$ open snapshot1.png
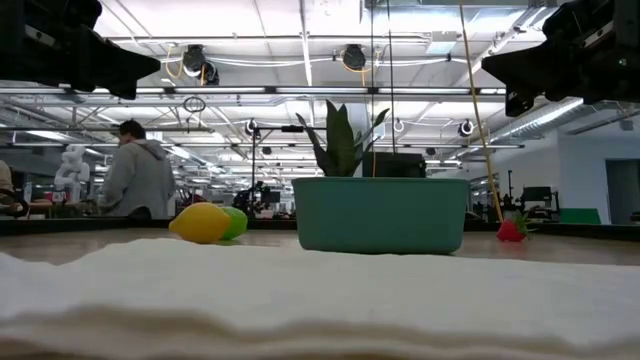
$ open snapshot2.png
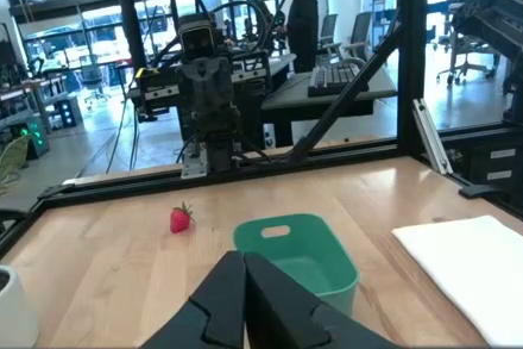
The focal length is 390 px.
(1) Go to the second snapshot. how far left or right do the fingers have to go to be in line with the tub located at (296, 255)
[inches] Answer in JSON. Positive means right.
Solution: {"right_in": 3.5}
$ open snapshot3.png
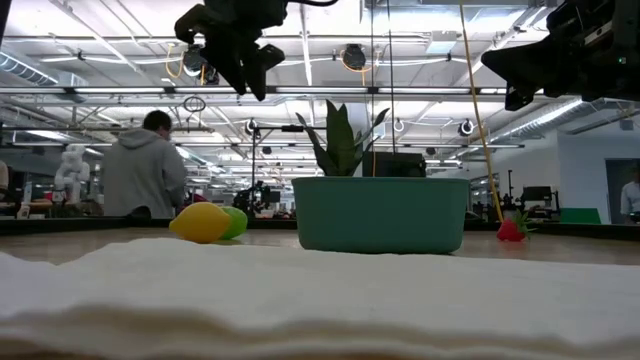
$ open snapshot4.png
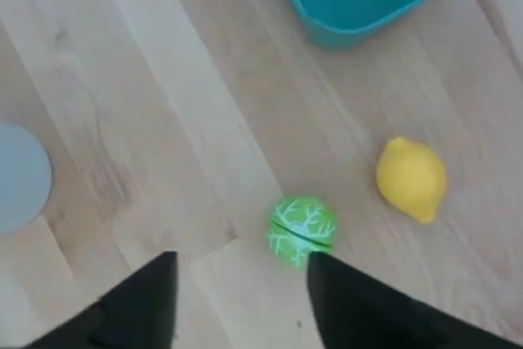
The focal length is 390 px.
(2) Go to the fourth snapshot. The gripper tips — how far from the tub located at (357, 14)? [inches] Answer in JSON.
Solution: {"value_in": 10.2}
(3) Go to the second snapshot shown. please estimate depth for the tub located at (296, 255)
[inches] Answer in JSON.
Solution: {"value_in": 17.8}
